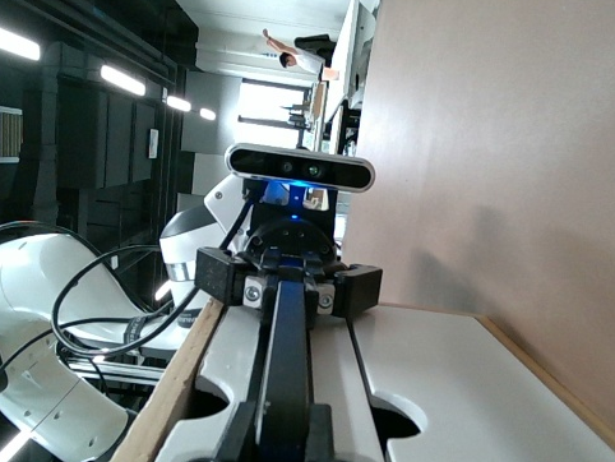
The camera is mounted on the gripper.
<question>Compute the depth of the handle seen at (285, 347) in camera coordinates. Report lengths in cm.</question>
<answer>~18.2 cm.</answer>
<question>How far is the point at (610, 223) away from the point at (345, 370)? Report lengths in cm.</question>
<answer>~15.3 cm.</answer>
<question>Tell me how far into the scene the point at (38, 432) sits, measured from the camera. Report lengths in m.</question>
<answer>~0.674 m.</answer>
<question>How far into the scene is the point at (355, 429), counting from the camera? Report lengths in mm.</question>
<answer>~183 mm.</answer>
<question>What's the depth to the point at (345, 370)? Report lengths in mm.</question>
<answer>~234 mm.</answer>
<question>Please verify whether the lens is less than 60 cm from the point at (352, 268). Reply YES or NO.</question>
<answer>YES.</answer>
